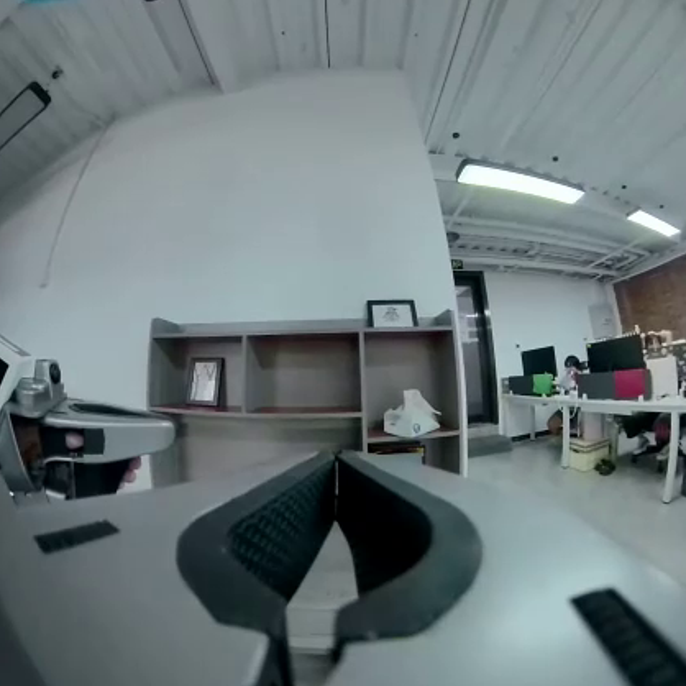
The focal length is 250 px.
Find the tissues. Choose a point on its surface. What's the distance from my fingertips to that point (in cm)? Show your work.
Where the fingertips would meet: pixel (325, 452), depth ≈ 10.7 cm
Tissues: pixel (412, 412), depth ≈ 58.4 cm
Ahead = object depth − fingertip depth = 58.4 − 10.7 = 47.7 cm
Right of the fingertips ≈ 18.6 cm
Down from the fingertips ≈ 13.7 cm
Total distance = √(ahead² + right² + down²) = √(47.7² + 18.6² + 13.7²) = 53.0 cm
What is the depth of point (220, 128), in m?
0.94
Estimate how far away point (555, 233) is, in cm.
249.0
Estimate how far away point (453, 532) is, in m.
0.04
